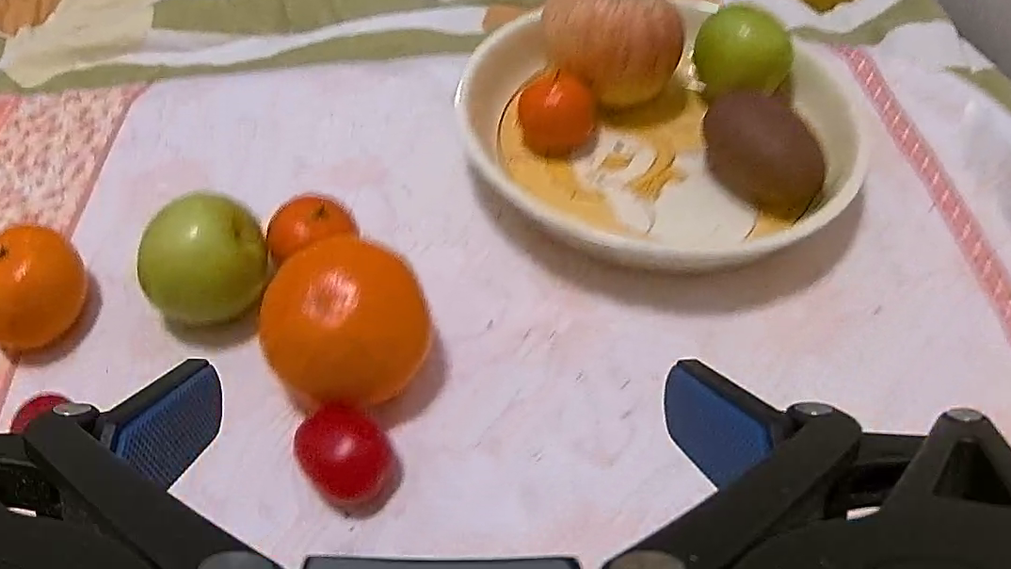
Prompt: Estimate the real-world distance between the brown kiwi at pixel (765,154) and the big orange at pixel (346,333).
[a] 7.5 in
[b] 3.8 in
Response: a

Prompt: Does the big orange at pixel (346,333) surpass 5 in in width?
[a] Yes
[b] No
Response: b

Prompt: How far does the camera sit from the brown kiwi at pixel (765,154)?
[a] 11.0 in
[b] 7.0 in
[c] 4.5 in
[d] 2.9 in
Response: a

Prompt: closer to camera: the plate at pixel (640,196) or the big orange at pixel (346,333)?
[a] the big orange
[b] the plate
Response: a

